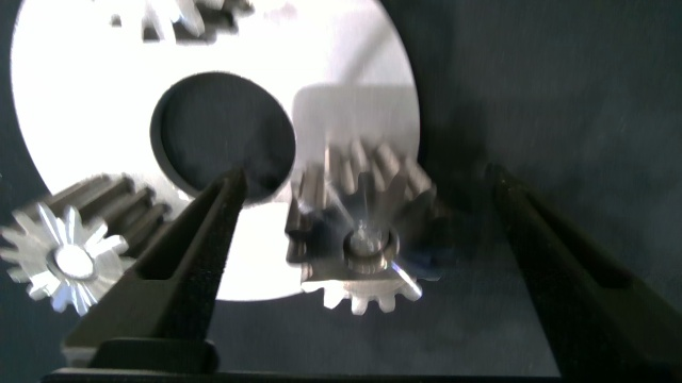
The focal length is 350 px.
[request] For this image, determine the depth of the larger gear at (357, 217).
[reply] It's roughly 100 mm from the lens.
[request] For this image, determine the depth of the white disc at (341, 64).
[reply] It's roughly 119 mm from the lens.
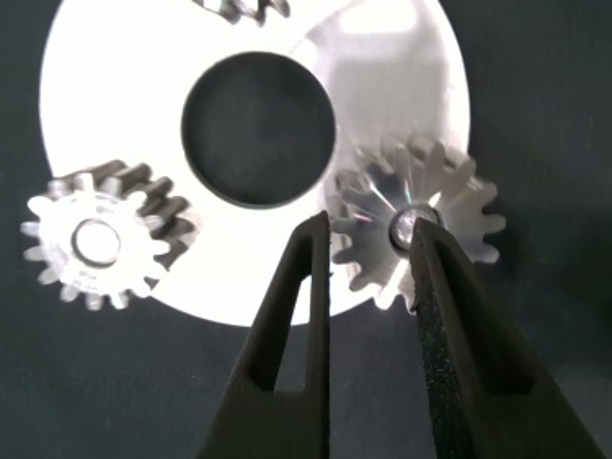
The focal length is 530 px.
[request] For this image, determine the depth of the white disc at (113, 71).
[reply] It's roughly 175 mm from the lens.
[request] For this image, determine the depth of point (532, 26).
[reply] It's roughly 181 mm from the lens.
